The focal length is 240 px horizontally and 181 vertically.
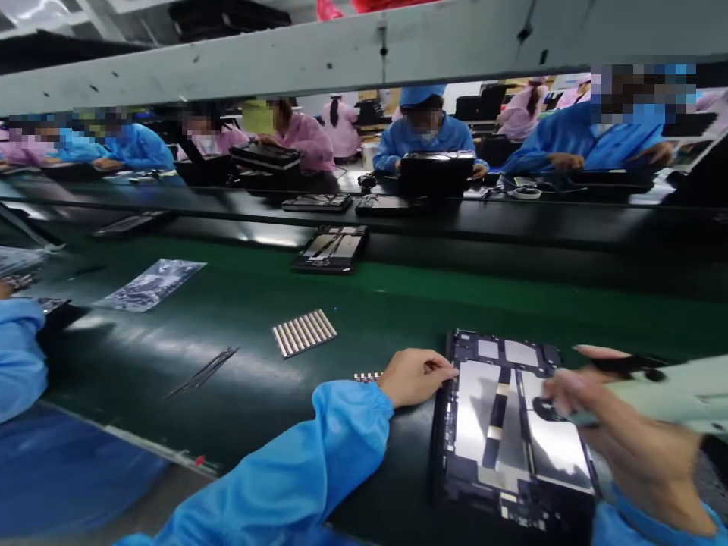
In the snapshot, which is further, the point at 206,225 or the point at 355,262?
the point at 206,225

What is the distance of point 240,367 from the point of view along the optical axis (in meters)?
0.400

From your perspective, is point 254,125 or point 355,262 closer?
point 355,262

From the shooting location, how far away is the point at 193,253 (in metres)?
0.680

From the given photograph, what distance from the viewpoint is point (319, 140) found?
1.101 metres

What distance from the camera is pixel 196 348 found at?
0.438m

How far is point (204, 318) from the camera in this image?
19.16 inches

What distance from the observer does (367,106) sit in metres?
3.075

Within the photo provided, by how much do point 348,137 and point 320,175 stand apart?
2.831 metres

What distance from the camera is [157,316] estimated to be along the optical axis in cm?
50.3

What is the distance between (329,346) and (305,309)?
0.382 ft

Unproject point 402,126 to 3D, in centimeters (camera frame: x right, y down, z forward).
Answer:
(18.0, -88.6, 105.1)

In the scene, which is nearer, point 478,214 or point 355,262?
point 355,262

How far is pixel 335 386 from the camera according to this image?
0.284m

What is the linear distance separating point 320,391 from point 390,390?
0.276 feet

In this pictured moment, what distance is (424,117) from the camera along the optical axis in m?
0.867

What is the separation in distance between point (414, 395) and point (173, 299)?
0.564 meters

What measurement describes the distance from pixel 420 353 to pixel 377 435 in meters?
0.123

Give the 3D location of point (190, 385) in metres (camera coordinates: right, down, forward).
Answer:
(-0.272, 0.236, 0.387)

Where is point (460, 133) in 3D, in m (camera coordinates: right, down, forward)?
(0.428, -0.819, 1.007)

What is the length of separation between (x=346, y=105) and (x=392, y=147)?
2757 millimetres
